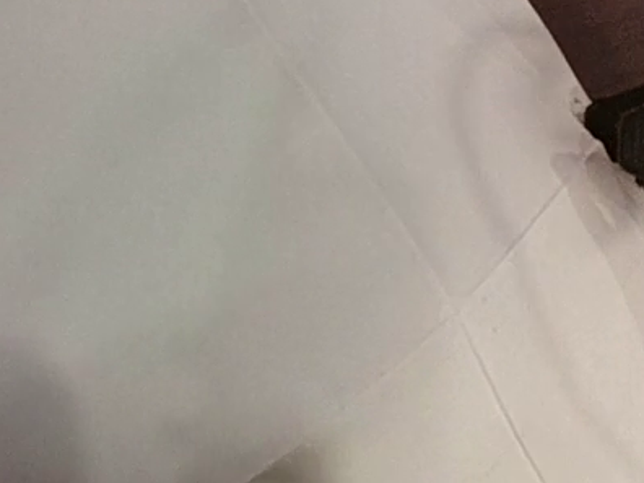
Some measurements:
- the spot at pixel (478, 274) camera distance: 14 centimeters
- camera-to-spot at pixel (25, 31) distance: 10 centimeters
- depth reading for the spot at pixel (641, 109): 13 centimeters
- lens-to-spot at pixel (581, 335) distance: 15 centimeters
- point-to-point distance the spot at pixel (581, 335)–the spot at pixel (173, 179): 12 centimeters
